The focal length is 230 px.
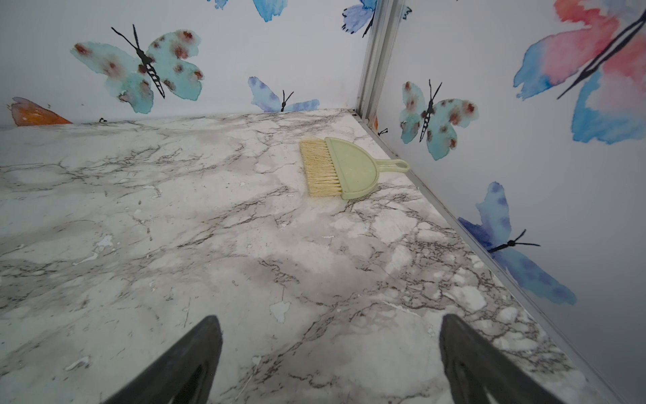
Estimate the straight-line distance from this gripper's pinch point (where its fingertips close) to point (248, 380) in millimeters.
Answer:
95

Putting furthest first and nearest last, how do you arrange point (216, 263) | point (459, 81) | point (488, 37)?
point (459, 81), point (488, 37), point (216, 263)

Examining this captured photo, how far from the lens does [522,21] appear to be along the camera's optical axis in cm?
23.7

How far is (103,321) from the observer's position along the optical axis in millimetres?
159

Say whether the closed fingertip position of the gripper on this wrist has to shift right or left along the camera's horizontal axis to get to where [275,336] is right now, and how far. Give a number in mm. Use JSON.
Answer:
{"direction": "left", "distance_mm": 37}

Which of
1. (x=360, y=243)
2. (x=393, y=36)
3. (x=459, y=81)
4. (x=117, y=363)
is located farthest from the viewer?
(x=393, y=36)

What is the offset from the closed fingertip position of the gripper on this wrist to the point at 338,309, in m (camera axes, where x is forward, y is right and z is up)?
(0.093, 0.011, -0.034)

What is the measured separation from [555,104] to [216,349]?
13.28 inches

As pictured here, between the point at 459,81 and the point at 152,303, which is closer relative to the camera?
the point at 152,303

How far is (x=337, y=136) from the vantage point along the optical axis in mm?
377

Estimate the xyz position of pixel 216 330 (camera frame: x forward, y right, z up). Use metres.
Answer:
(0.095, -0.045, -0.051)

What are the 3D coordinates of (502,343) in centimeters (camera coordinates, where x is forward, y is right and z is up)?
(18.7, 14.8, -11.1)

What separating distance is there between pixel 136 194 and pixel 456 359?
301 millimetres

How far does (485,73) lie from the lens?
0.277 meters

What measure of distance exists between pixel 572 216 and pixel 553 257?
1.83 inches

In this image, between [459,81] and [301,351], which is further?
[459,81]

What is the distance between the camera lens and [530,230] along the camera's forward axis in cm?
26.1

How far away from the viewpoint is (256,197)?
26.0 cm

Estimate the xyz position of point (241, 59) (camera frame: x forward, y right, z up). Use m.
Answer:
(0.358, -0.131, 0.209)

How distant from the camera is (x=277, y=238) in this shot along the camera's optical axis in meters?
0.226

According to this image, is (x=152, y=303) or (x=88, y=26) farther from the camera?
(x=88, y=26)

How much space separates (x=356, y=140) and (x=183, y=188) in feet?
0.839

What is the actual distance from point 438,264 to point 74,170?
1.332 ft

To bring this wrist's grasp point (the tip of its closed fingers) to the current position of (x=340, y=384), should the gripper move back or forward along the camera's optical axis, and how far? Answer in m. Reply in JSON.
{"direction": "forward", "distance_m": 0.059}

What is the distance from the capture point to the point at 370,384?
15.6cm

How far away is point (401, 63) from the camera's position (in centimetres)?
39.5

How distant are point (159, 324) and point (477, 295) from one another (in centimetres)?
26.9
